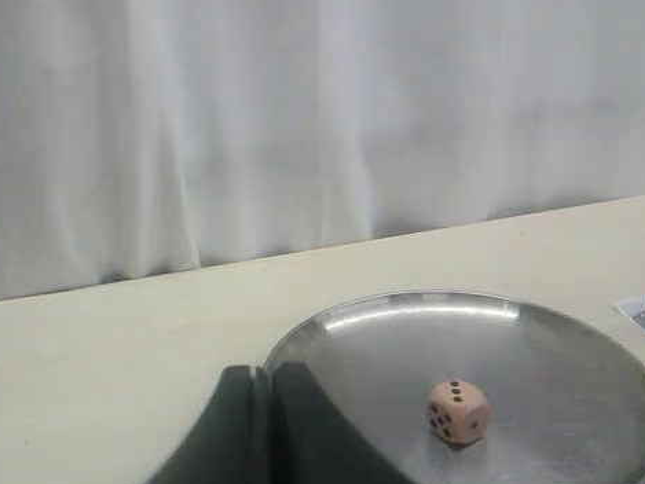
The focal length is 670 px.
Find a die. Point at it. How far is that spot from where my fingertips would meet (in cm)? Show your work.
Where the fingertips would meet: pixel (273, 444), depth ≈ 12.0 cm
Die: pixel (460, 410), depth ≈ 39.9 cm
Forward = object depth − fingertip depth = 39.9 − 12.0 = 27.9 cm
Right of the fingertips ≈ 11.3 cm
Down from the fingertips ≈ 5.4 cm
Straight-line distance = √(forward² + right² + down²) = √(27.9² + 11.3² + 5.4²) = 30.6 cm
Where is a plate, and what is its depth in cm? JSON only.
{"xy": [570, 376], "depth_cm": 46.2}
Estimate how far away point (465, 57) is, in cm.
66.3
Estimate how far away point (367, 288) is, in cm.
62.5
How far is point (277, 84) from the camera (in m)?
0.64
